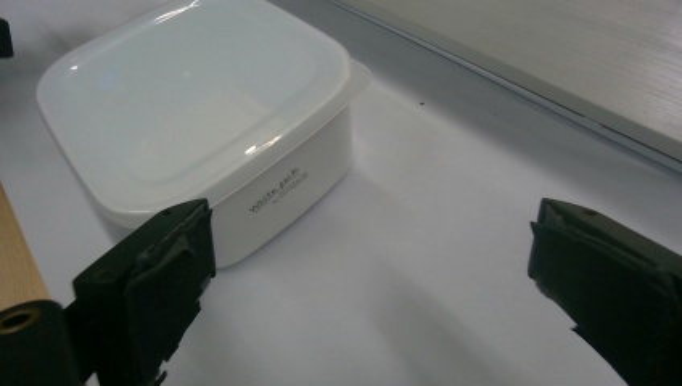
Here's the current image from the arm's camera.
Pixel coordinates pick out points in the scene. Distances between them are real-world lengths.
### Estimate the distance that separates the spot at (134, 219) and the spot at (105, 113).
5.7 cm

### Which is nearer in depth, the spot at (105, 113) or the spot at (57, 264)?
the spot at (105, 113)

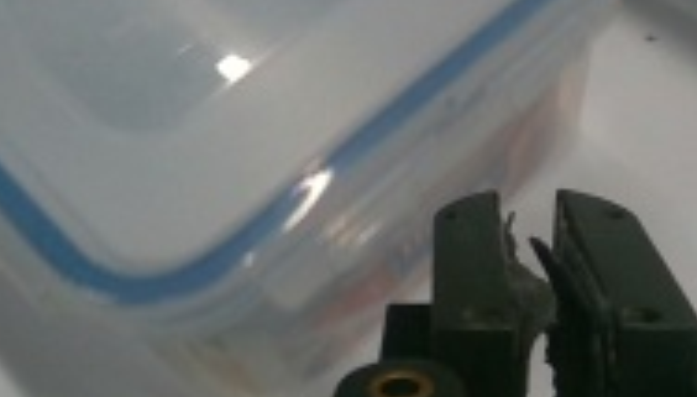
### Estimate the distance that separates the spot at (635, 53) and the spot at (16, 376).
17.3 cm

